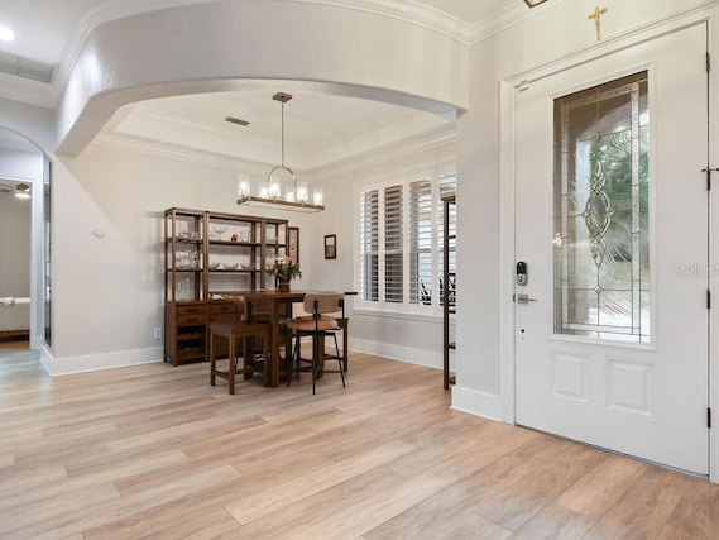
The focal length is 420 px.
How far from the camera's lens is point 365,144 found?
5614 mm

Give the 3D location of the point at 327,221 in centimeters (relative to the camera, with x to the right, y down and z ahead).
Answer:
(-49, -74, 645)

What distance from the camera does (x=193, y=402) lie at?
3.49 metres

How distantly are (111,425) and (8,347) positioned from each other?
15.5ft

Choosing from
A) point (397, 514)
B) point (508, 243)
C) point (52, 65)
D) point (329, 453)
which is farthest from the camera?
point (52, 65)

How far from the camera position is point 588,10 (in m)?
2.69

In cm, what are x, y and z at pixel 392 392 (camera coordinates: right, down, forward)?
(29, 112, 387)

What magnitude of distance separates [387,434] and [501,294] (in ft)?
4.19

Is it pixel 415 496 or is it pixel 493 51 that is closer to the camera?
pixel 415 496

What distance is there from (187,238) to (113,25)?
2.63 m

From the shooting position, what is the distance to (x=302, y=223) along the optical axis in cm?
671

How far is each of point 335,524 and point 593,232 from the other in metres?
2.24

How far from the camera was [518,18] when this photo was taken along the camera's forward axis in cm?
301

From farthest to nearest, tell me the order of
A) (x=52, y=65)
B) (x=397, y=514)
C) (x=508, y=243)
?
(x=52, y=65), (x=508, y=243), (x=397, y=514)

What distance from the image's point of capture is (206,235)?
5.18m

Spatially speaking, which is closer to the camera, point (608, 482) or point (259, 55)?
point (608, 482)

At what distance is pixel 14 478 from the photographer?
7.10 feet

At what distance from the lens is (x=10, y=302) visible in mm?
6528

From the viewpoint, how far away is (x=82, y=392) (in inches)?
148

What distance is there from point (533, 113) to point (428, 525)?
8.54ft

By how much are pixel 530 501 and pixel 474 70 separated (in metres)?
2.89

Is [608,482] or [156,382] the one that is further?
[156,382]

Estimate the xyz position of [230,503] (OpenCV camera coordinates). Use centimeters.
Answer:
(-61, 110, 197)
